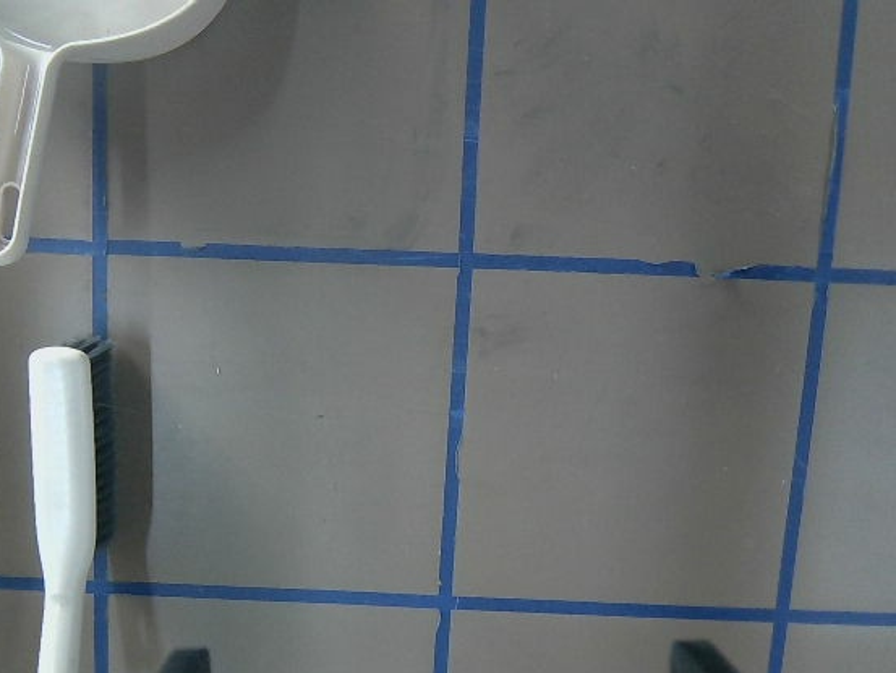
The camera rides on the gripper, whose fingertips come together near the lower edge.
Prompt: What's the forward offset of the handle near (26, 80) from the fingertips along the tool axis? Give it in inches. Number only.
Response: 10.9

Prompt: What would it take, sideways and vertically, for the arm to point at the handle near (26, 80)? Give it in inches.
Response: left by 8.3, then up by 8.1

